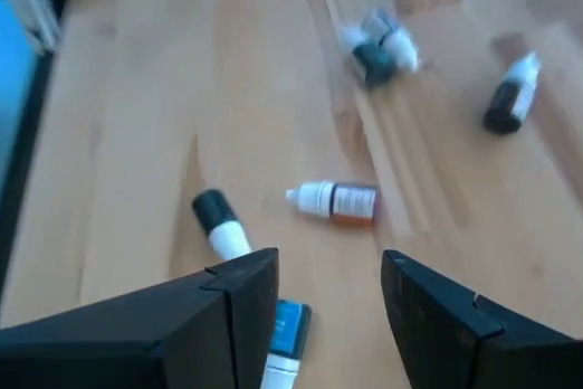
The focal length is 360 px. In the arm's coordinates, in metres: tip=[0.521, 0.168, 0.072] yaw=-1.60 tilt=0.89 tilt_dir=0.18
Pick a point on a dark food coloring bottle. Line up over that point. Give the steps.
Dark food coloring bottle: at (508, 110)
Going straight down, the gripper lands at: (362, 312)
Gap right in the picture ≈ 0.083 m
Gap up in the picture ≈ 0.092 m
Picture right, in the arm's axes = (cos(yaw), sin(yaw)) = (cos(-1.60), sin(-1.60)) = (-0.029, -1.000)
Picture up, in the arm's axes = (-sin(yaw), cos(yaw)) = (1.000, -0.029)
Move = gap right · picture right + gap up · picture up = 0.083 · (-0.029, -1.000) + 0.092 · (1.000, -0.029) = (0.090, -0.086) m
Target = tip + move = (0.521, 0.168) + (0.090, -0.086) = (0.611, 0.082) m
Length of the move = √(0.090² + (-0.086)²) = 0.124 m
Already lined up (within 0.02 m)? 0.124 ≥ 0.02, so no
